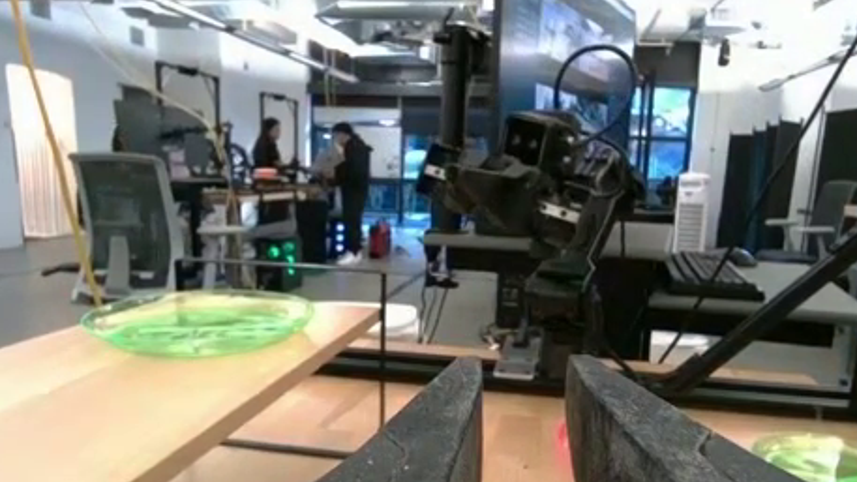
[request] Relative to where the hand is now, is the green plate at pixel (192, 325) left or right?
[reply] left
[request] What is the depth value of the green plate at pixel (192, 325)? Roughly is fine.
[reply] approx. 445 millimetres
